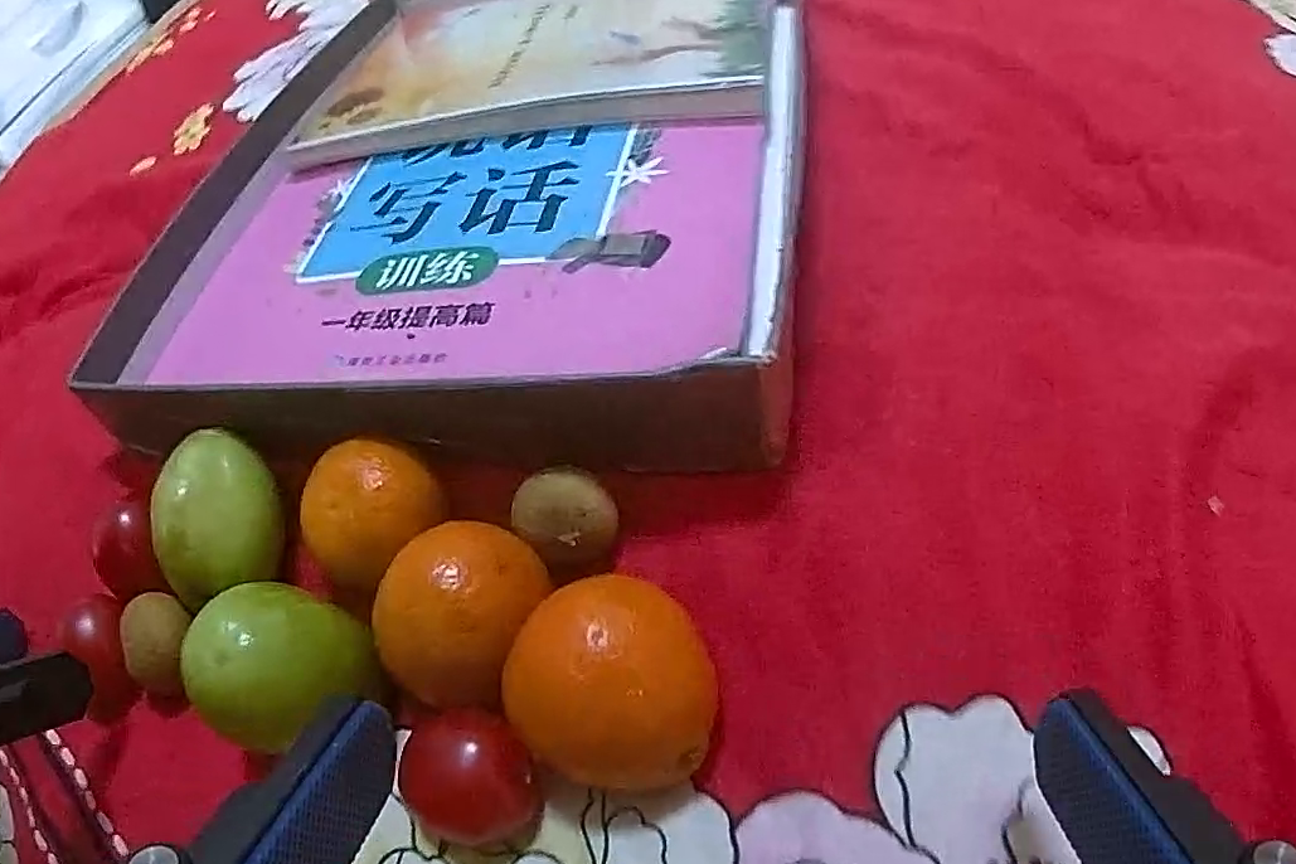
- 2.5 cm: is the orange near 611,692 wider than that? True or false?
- true
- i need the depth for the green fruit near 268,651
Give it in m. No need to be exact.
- The green fruit near 268,651 sits about 0.13 m away.
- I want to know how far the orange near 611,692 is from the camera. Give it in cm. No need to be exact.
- It's 13 cm away.
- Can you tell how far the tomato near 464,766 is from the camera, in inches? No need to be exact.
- About 5 in from the camera.
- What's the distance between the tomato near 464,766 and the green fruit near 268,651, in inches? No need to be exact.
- Straight line: 2 in.
